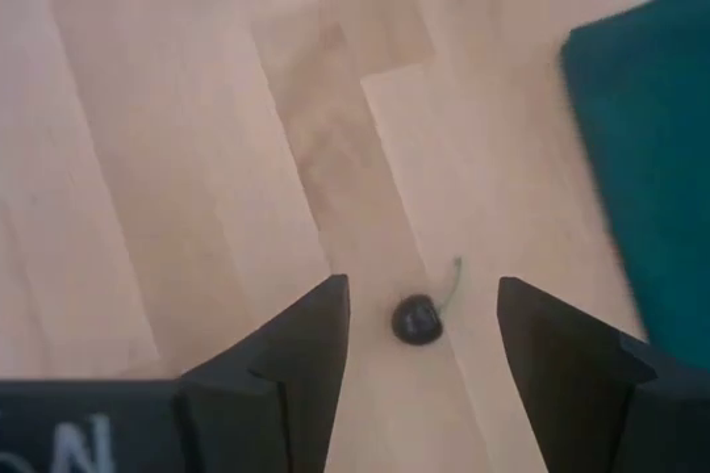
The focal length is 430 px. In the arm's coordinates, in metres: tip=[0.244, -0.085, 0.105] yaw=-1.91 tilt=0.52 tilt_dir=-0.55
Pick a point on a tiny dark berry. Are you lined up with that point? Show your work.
Tiny dark berry: pixel (417, 319)
Spot straight below the gripper: (373, 303)
Offset right in the image ≈ 0.021 m
Offset up in the image ≈ -0.008 m
Image right, in the arm's axes = (cos(yaw), sin(yaw)) = (cos(-1.91), sin(-1.91)) = (-0.333, -0.943)
Image up, in the arm's axes = (-sin(yaw), cos(yaw)) = (0.943, -0.333)
Move = offset right * image right + offset up * image up = 0.021 * (-0.333, -0.943) + (-0.008) * (0.943, -0.333) = (-0.015, -0.017) m
Goal = tip + move = (0.244, -0.085) + (-0.015, -0.017) = (0.229, -0.102) m
Distance to move = sqrt((-0.015)^2 + (-0.017)^2) = 0.023 m
Lined up (within 0.02 m)? 0.023 >= 0.02, so no
